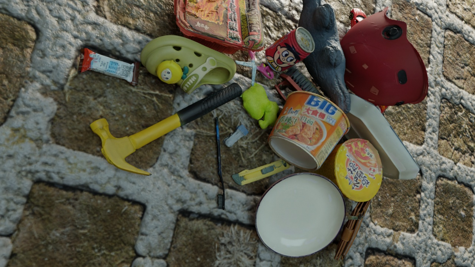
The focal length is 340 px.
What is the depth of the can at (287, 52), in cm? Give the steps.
Edges: (268, 63), (311, 35)
Actual span ~ 11.3 cm
Span in the image = sqrt((311 - 268)**2 + (63 - 35)**2) = 51 px
Depth = focal length * actual span / span in the image = 340 * 11.3 / 51 = 75.3 cm
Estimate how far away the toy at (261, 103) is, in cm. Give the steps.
Edges: (245, 90), (274, 124)
Actual span ~ 9.7 cm
Span in the image = sqrt((274 - 245)**2 + (124 - 90)**2) = 45 px
Depth = focal length * actual span / span in the image = 340 * 9.7 / 45 = 73.3 cm
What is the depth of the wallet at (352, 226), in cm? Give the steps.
Edges: (362, 202), (337, 260)
Actual span ~ 13.9 cm
Span in the image = sqrt((362 - 337)**2 + (260 - 202)**2) = 63 px
Depth = focal length * actual span / span in the image = 340 * 13.9 / 63 = 75.0 cm
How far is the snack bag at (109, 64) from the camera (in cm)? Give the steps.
Edges: (79, 59), (138, 74)
Actual span ~ 11.0 cm
Span in the image = sqrt((138 - 79)**2 + (74 - 59)**2) = 61 px
Depth = focal length * actual span / span in the image = 340 * 11.0 / 61 = 61.3 cm
